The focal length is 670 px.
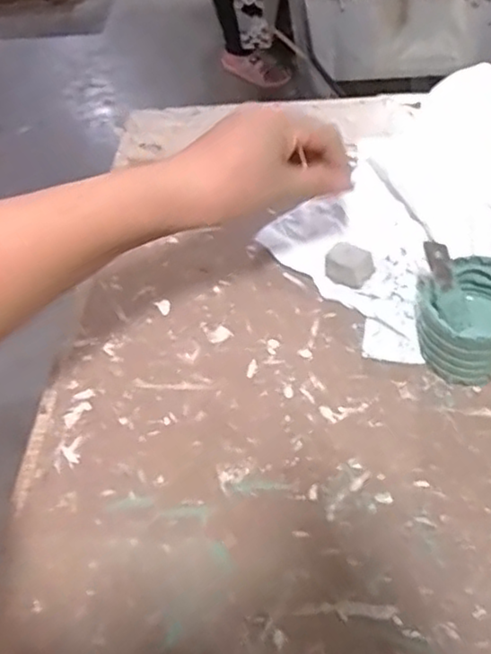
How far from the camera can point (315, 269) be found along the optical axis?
50.0cm

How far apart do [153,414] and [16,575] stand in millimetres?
125

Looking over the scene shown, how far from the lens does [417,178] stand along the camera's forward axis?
49.1 centimetres

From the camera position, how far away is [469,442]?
415 millimetres

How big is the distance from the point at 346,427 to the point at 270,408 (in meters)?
0.053

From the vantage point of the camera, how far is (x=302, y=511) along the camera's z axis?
1.339ft

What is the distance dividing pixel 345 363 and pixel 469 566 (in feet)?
0.500

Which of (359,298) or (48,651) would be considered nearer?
(48,651)

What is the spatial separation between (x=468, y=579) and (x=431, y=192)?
0.267 meters

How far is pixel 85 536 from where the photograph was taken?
42.5 centimetres

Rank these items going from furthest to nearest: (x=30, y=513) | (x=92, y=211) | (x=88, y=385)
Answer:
(x=88, y=385) → (x=30, y=513) → (x=92, y=211)

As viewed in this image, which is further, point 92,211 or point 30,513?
point 30,513

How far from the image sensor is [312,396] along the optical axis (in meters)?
0.451

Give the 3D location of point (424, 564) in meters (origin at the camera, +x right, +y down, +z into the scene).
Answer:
(0.103, 0.136, 0.377)

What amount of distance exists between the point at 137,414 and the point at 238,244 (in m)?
0.158

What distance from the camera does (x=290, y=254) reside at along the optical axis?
1.667 feet

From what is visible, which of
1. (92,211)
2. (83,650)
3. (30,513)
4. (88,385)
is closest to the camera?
(92,211)

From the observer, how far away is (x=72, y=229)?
34.9 centimetres

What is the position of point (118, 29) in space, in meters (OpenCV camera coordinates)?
(-0.461, -1.104, 2.492)

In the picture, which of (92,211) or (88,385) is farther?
(88,385)

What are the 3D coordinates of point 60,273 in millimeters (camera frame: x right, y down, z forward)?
(-96, -28, 360)

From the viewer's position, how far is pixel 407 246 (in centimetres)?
48.3

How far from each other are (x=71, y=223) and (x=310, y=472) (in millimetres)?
207
